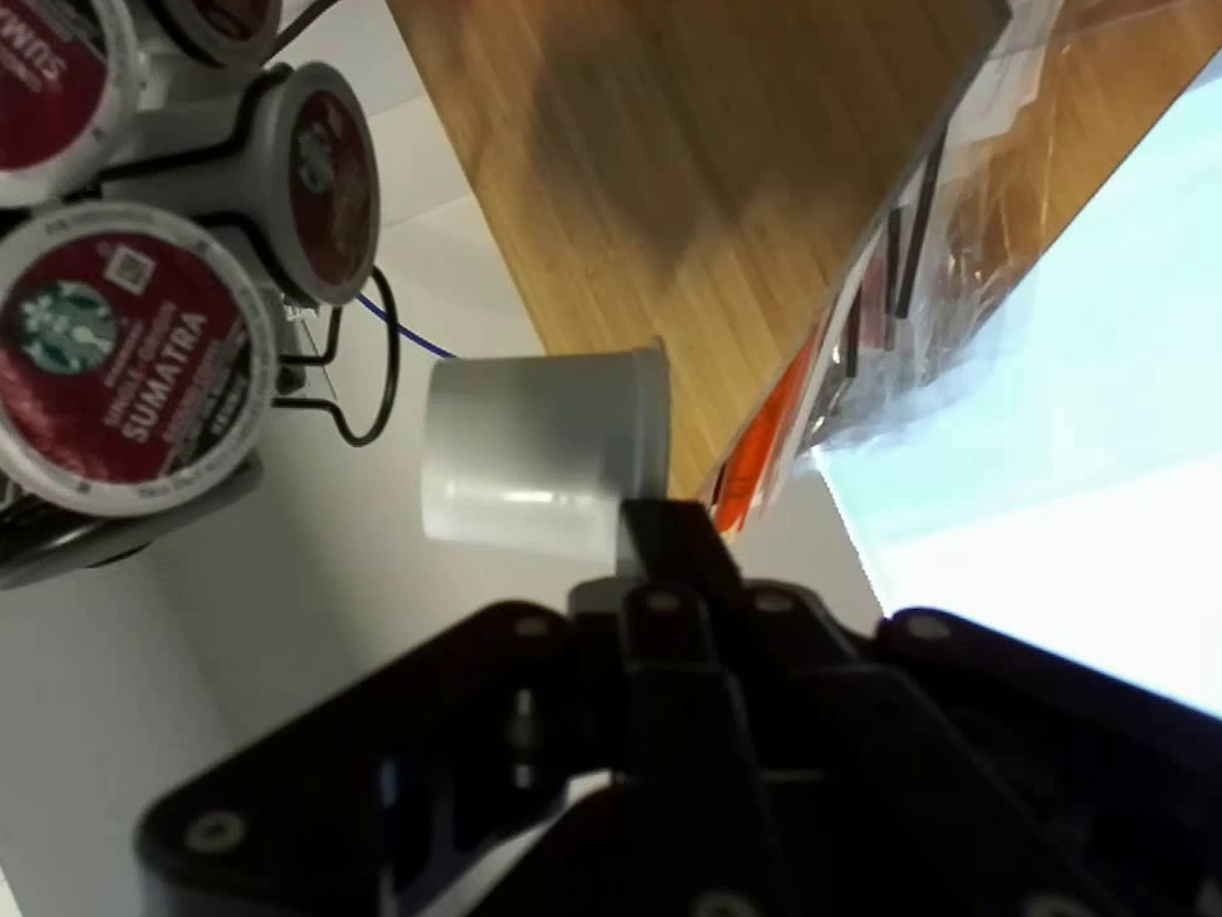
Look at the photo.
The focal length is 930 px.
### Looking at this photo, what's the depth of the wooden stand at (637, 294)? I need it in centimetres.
29.1 centimetres

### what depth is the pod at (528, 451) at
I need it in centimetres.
17.8 centimetres

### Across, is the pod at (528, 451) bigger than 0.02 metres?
Yep

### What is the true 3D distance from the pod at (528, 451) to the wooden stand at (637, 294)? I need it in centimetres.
12.9 centimetres

